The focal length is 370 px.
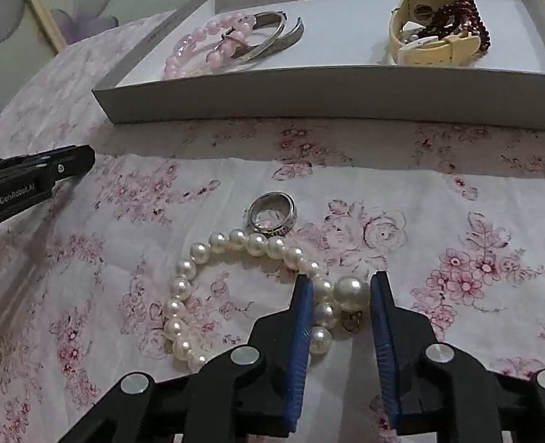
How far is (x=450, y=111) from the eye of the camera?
0.151 m

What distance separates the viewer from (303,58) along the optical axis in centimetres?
23.2

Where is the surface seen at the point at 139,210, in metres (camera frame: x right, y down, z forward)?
(-0.075, -0.005, 0.195)

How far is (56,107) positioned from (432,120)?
396 millimetres

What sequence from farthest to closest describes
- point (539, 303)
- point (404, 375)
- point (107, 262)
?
point (107, 262)
point (539, 303)
point (404, 375)

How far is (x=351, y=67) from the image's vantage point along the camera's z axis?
0.152 meters

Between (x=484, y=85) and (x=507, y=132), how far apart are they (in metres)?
0.029

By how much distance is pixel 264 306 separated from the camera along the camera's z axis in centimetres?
13.8

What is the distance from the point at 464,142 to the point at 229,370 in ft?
0.461

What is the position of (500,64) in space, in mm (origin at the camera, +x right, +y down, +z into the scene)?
(133, -93, 172)

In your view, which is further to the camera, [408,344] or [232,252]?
[232,252]

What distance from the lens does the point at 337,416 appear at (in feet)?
0.346

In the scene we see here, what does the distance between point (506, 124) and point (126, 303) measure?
199mm

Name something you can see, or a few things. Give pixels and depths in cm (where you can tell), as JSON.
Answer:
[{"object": "silver ring", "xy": [273, 212]}, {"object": "pearl bracelet", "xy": [223, 244]}, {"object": "cream watch", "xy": [432, 38], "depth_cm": 16.6}]

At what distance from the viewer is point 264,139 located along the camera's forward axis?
0.195 metres

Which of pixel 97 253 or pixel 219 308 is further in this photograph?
pixel 97 253

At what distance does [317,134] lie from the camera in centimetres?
18.3

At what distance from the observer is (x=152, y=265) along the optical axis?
169mm
